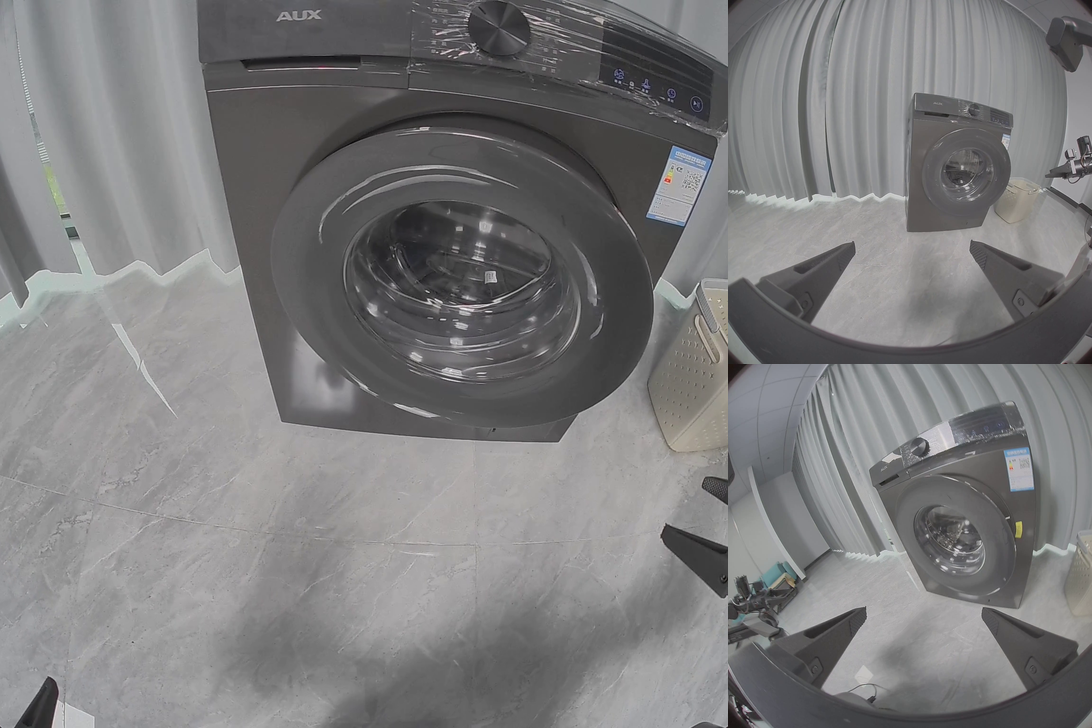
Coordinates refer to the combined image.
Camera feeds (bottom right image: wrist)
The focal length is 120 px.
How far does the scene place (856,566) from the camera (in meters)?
1.797

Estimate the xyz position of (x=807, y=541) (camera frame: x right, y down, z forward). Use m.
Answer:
(-3.049, -0.129, 3.114)

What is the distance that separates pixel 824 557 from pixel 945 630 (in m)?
3.992

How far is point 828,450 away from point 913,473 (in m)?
1.429

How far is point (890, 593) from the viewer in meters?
1.024

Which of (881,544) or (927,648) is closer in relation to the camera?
(927,648)

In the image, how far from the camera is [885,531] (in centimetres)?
150.1

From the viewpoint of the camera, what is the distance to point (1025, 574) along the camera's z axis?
0.349 meters

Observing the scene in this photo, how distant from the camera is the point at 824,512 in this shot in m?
1.958

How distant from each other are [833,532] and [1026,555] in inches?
106.18

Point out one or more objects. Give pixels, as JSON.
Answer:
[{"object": "machine", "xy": [965, 525]}]

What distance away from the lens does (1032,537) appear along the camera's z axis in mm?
274

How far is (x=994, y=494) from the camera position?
0.290 m

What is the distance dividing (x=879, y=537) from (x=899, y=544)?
307 mm

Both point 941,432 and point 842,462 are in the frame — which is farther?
point 842,462

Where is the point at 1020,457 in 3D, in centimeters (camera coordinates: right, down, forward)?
(26.6, -22.0, 19.3)

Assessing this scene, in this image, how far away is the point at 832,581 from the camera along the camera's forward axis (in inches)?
68.85

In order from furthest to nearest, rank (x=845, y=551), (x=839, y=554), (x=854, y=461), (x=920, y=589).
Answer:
(x=839, y=554)
(x=845, y=551)
(x=854, y=461)
(x=920, y=589)
